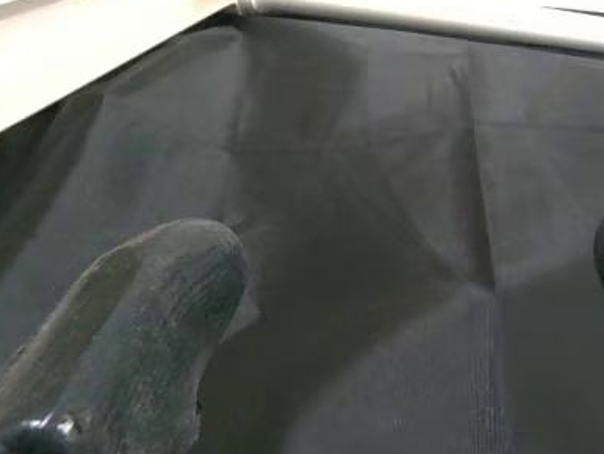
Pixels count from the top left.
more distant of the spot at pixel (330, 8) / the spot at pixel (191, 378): The spot at pixel (330, 8)
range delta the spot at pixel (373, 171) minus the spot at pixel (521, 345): 0.096 metres
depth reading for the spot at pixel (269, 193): 0.241 metres
